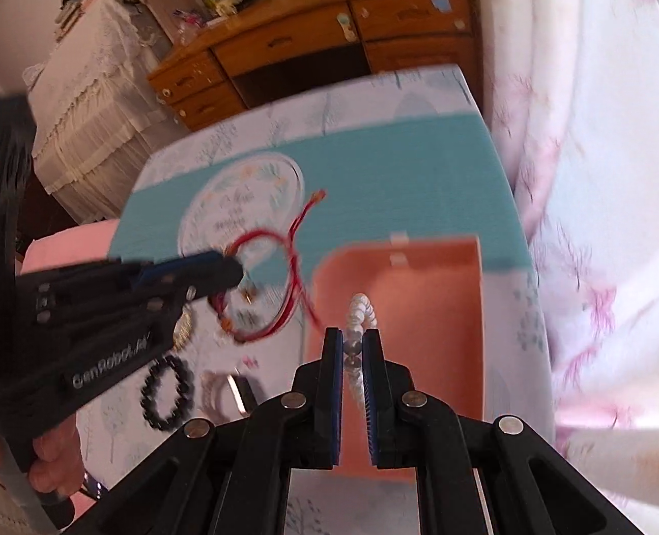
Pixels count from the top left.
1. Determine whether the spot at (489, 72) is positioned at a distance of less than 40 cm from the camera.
no
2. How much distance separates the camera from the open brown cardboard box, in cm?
not in the image
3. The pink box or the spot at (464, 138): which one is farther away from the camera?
the spot at (464, 138)
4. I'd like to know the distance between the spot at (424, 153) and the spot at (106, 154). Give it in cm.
about 158.2 cm
